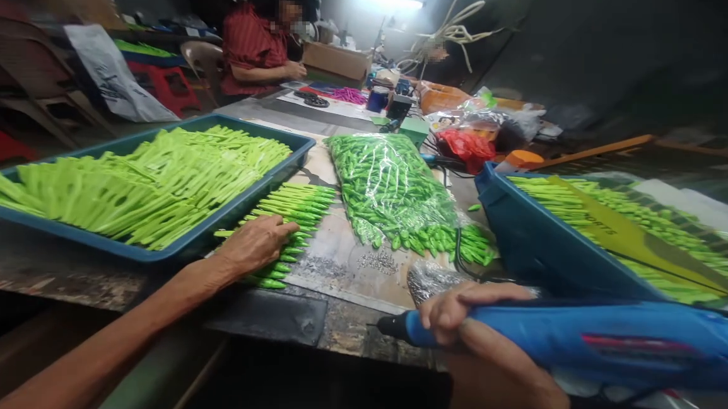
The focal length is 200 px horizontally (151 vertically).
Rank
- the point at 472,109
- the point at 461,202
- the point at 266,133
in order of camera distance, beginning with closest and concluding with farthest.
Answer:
the point at 266,133 → the point at 461,202 → the point at 472,109

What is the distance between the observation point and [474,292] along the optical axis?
0.485ft

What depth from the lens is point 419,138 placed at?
0.646 meters

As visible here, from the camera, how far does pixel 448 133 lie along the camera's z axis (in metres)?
0.868

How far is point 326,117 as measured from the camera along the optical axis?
2.685ft

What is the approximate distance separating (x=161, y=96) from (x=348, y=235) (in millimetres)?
2317

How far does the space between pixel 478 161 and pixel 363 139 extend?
52.5 centimetres

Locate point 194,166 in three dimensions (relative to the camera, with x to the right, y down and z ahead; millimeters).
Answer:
(-283, -84, 302)

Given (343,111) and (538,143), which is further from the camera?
(538,143)

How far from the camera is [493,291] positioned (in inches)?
5.84

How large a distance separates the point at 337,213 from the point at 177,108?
219.2 centimetres

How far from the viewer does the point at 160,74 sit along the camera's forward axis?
1268 mm

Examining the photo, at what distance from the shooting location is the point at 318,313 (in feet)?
0.813

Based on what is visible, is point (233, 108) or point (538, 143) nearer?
point (233, 108)

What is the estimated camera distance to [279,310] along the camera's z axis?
23.8 cm

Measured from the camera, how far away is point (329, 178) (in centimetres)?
48.3

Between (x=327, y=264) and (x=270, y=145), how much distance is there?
377 mm

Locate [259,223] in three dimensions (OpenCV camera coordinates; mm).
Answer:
(-132, 31, 236)

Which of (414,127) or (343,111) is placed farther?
(343,111)

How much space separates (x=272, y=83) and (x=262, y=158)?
1043 millimetres

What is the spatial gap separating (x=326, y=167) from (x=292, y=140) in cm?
12.3

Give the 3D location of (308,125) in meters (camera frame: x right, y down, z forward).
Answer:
(-0.210, -0.393, 0.713)

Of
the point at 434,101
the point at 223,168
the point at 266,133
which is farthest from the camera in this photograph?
the point at 434,101
